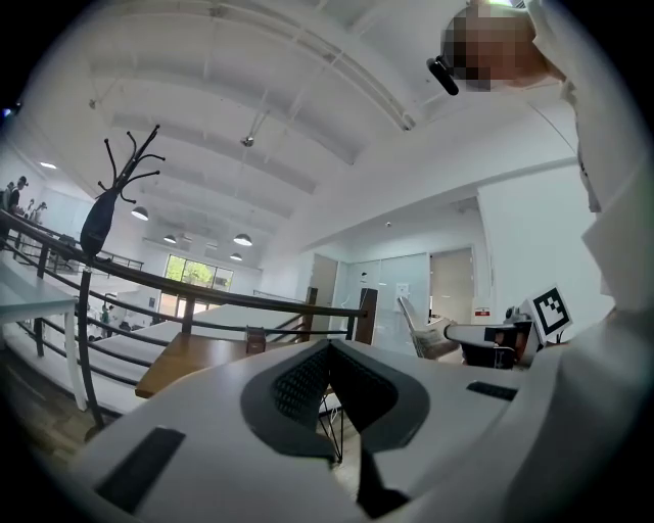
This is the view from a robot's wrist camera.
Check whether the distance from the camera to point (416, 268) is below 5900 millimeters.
Yes.
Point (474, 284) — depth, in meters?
2.590 meters.
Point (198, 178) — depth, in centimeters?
327.9 centimeters.
